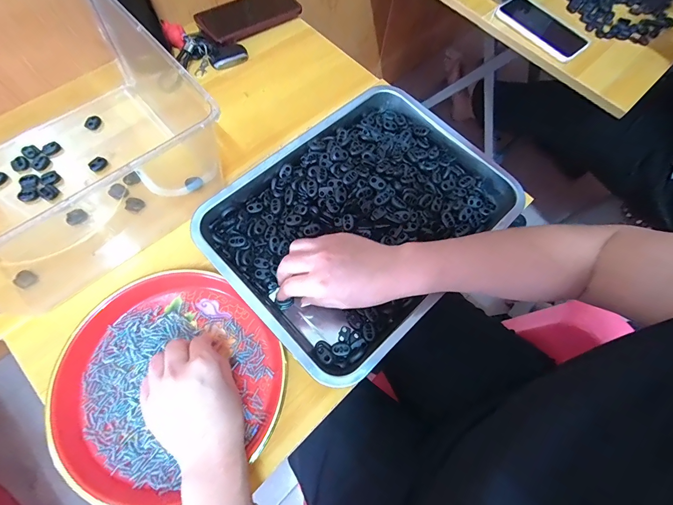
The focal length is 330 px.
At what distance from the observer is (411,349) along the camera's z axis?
492mm

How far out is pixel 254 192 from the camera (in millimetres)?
440

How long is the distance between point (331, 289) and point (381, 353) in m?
0.100

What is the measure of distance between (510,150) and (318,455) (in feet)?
4.293

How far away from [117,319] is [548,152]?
1.406 m

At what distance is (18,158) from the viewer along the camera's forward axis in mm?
463

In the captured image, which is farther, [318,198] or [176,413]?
[318,198]

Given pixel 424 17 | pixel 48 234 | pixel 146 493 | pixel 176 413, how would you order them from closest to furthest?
1. pixel 176 413
2. pixel 146 493
3. pixel 48 234
4. pixel 424 17

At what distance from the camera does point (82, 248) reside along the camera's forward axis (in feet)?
1.389

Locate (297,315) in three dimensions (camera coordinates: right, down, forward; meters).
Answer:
(-0.048, 0.076, 0.403)

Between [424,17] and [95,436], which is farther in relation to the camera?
[424,17]

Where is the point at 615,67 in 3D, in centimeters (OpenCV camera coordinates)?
(72.9, -48.4, 87.4)

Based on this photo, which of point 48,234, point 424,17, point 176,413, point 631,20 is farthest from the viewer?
point 424,17

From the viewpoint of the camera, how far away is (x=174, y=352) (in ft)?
1.002

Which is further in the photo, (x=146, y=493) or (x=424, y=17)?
(x=424, y=17)

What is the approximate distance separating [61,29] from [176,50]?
15.7 cm

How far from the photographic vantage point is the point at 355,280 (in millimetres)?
310

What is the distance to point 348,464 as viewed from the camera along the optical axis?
16.16 inches

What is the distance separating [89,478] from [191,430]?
0.127 meters

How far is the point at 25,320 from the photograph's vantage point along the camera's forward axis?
1.260 ft

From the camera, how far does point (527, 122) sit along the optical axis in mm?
1181

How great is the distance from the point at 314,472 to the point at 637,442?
345 mm

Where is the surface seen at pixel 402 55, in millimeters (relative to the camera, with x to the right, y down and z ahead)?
(285, -846, 1440)
